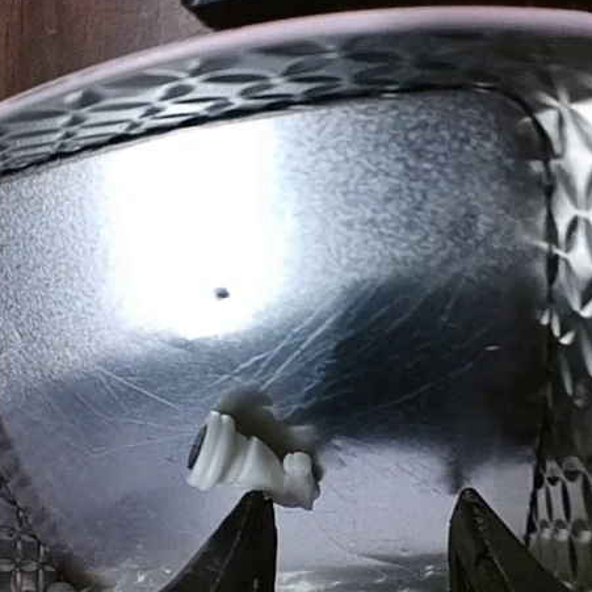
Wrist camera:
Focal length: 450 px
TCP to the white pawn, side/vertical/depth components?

28 mm left, 11 mm up and 5 mm forward from the fingertips.

